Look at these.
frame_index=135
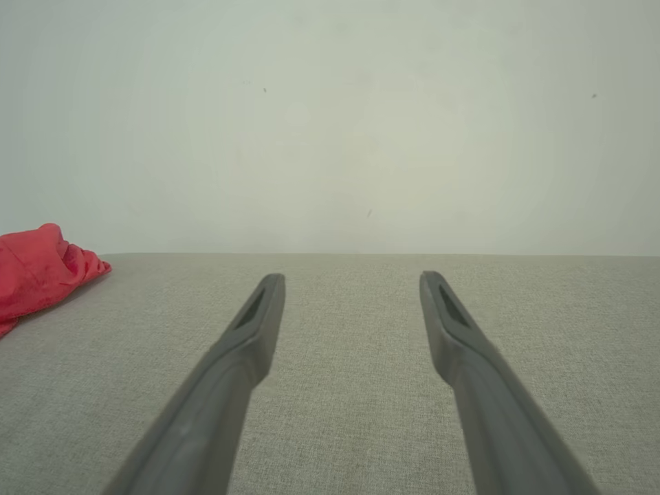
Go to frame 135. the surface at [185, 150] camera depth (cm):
74.6
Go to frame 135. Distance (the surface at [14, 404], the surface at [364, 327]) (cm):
29.7
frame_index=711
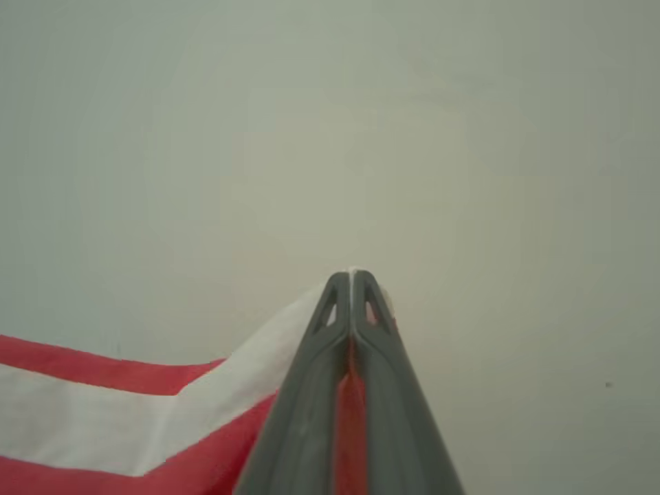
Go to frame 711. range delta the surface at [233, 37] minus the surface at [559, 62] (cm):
8.3
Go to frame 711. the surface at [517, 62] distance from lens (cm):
30.1
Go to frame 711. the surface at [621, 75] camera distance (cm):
27.1
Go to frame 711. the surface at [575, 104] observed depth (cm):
28.3
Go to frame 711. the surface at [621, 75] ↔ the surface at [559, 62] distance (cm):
5.3
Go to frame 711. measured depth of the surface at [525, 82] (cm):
29.8
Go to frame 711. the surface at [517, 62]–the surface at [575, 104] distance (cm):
6.4
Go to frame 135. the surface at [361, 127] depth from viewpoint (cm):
61.8
